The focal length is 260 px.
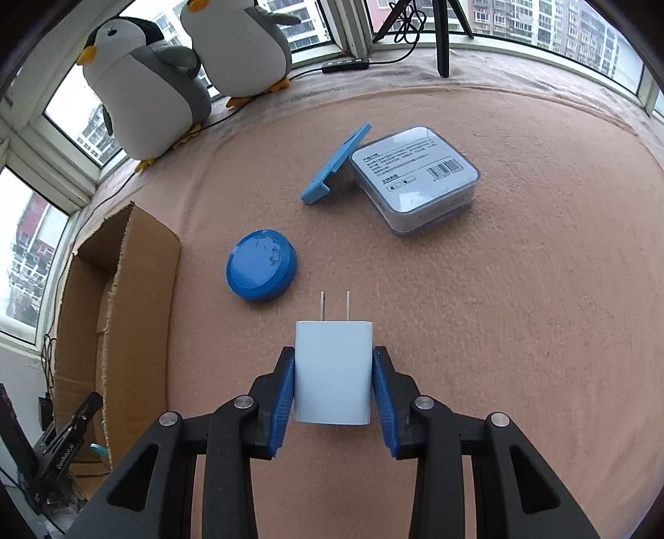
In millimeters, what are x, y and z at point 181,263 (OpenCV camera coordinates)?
(-137, -21, 202)

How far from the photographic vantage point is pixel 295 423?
135 mm

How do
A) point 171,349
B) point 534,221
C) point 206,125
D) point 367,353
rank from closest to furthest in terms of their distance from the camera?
point 367,353, point 534,221, point 171,349, point 206,125

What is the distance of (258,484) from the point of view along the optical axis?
12.4 centimetres

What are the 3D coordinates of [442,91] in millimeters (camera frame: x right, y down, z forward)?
(123, -222, 207)

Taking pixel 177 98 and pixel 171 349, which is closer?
pixel 171 349

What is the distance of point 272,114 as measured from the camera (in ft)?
0.85

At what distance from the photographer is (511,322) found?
0.402 feet

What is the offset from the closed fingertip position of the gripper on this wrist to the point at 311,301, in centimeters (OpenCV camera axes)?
(-1.5, -2.8, 2.9)

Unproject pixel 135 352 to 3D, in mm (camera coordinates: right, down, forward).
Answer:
(-137, 45, 134)

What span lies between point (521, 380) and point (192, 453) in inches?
6.31

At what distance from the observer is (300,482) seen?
12.0cm

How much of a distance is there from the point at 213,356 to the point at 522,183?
26.7 centimetres

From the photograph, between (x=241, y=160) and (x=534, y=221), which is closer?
(x=534, y=221)

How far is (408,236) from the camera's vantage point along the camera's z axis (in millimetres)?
157

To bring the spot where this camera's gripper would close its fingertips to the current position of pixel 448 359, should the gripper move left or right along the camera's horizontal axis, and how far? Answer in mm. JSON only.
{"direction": "right", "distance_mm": 62}

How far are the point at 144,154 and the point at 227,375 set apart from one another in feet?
1.29

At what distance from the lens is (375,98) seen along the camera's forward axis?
0.727 feet

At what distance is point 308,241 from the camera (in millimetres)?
174

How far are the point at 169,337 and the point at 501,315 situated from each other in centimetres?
24.0

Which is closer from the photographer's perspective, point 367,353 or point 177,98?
point 367,353

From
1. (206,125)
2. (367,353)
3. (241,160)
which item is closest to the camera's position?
(367,353)

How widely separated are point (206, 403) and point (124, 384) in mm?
62

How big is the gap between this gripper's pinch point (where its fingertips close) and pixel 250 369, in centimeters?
6.2

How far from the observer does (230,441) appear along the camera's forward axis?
58mm

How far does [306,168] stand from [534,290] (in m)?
0.20

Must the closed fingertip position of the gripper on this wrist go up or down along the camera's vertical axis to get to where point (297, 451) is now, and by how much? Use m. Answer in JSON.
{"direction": "down", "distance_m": 0.060}
